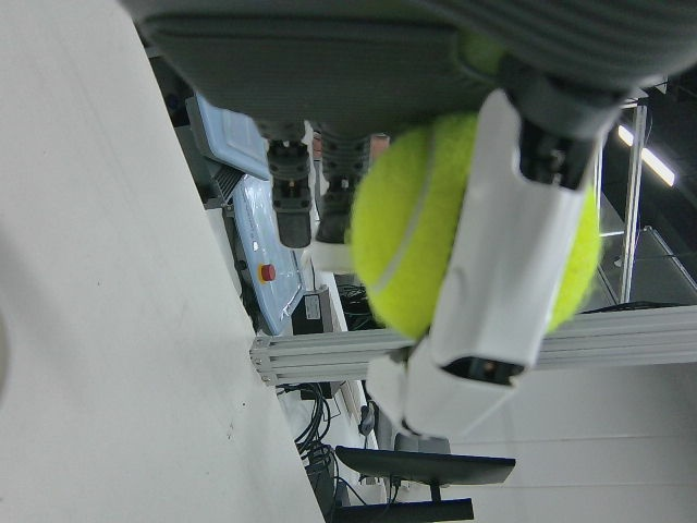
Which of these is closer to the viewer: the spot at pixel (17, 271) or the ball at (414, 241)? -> the ball at (414, 241)
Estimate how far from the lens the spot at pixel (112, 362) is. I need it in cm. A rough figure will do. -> approximately 41 centimetres
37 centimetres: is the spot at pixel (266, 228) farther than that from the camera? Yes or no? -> yes
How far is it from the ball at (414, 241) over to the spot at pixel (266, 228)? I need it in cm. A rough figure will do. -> approximately 73 centimetres
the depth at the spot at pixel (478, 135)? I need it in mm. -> approximately 80 millimetres
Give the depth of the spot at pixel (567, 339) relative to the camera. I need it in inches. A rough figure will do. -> approximately 25 inches
